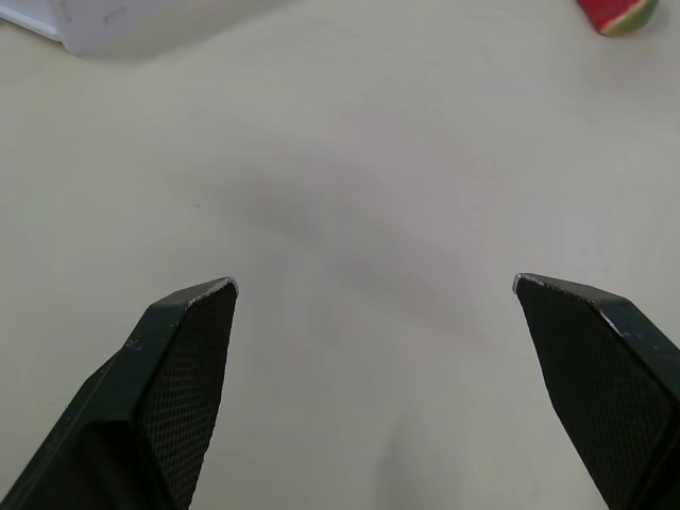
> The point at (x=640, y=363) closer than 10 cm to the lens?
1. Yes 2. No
1
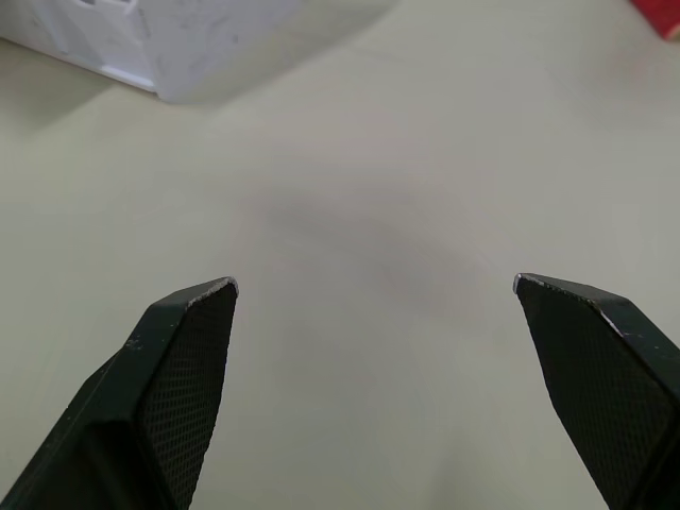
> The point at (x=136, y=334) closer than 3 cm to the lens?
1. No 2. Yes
1
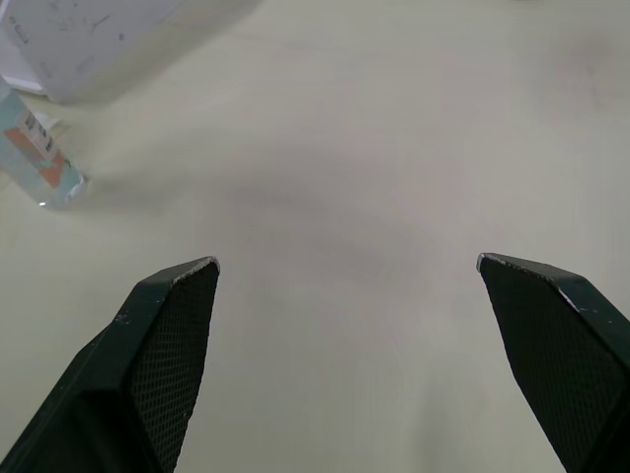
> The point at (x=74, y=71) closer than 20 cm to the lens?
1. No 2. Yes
1
